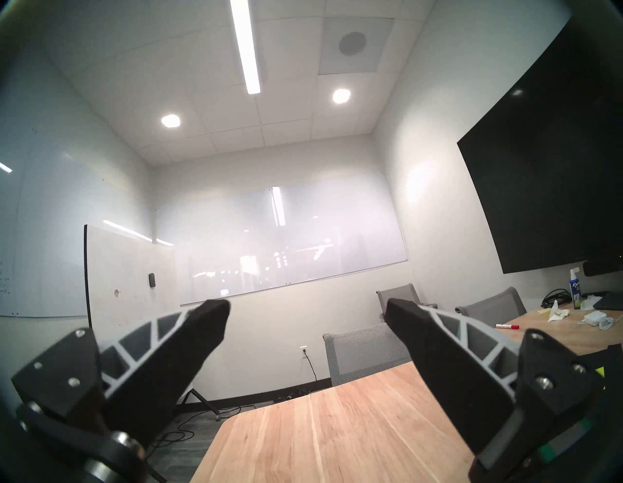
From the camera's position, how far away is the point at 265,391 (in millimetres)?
2465

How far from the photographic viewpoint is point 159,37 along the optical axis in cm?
137.6

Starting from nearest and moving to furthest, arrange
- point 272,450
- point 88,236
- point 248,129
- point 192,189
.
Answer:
point 272,450, point 88,236, point 248,129, point 192,189

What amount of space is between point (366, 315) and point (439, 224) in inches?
50.22

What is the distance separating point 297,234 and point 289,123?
1.325 m

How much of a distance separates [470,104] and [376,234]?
1716mm

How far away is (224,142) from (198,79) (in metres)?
0.960

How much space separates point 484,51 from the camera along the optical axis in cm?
118.3

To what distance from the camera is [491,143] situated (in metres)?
1.268

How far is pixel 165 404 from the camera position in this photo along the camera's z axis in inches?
2.54

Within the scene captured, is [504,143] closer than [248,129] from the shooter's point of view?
Yes

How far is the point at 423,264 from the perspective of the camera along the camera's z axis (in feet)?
8.373

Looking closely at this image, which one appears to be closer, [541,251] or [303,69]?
[541,251]

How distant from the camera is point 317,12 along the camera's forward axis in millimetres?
1485

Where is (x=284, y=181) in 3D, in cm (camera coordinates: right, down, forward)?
(-31.4, -74.7, 301.2)

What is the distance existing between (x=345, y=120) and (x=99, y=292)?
303.2cm

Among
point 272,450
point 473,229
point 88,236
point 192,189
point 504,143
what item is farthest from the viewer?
point 192,189

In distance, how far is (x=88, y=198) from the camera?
5.539ft

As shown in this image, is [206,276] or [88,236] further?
[206,276]

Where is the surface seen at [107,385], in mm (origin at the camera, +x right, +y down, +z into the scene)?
(-52, 37, 48)

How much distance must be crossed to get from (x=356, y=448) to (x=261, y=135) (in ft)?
9.935

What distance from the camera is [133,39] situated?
51.40 inches

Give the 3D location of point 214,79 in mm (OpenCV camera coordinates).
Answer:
(-847, -1418, 1913)
